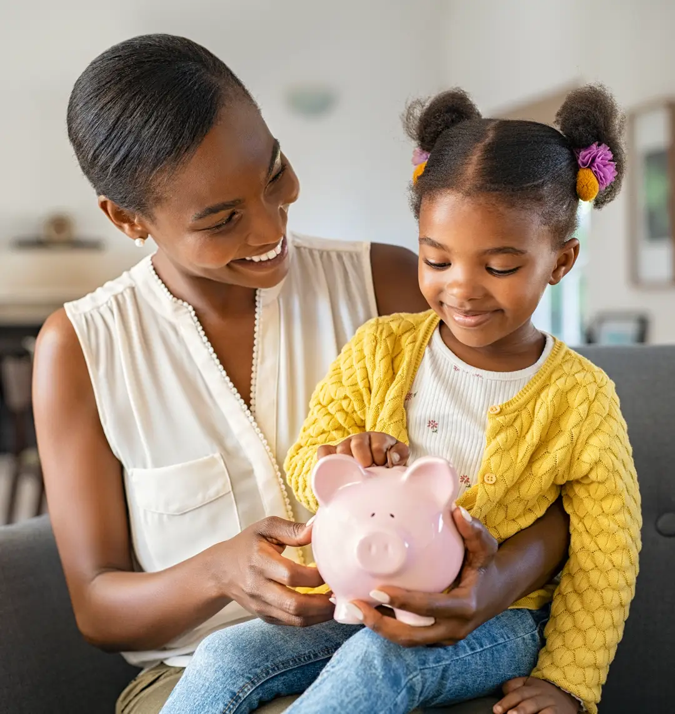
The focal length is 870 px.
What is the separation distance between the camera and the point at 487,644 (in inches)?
45.2

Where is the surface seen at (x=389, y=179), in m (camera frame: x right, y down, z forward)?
(0.37, -1.26, 6.19)

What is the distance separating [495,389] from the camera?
1.25 meters

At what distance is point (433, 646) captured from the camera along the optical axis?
3.25 ft

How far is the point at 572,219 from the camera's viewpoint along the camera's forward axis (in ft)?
4.07

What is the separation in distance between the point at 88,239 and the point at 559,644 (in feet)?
17.2

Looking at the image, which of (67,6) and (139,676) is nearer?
(139,676)

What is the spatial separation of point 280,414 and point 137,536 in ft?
1.07

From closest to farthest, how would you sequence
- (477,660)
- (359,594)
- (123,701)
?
(359,594), (477,660), (123,701)

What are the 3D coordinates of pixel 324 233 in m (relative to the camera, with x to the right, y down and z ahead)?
(-0.09, -0.86, 6.06)

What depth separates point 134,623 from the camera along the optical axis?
4.50 feet

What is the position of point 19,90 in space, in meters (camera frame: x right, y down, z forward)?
(-2.03, -1.70, 5.55)

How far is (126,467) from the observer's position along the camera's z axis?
58.2 inches

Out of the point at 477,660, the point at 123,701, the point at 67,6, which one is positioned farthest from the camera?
the point at 67,6

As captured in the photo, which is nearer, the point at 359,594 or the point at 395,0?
the point at 359,594

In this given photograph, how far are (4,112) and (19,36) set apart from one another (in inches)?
19.1

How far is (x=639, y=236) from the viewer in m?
4.35

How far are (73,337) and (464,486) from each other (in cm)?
71

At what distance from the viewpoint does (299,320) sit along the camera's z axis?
1.59 metres

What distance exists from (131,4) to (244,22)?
0.73 m

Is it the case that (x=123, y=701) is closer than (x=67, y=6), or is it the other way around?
(x=123, y=701)

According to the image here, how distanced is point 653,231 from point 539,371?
3.32 m

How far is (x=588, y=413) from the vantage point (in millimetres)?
1219
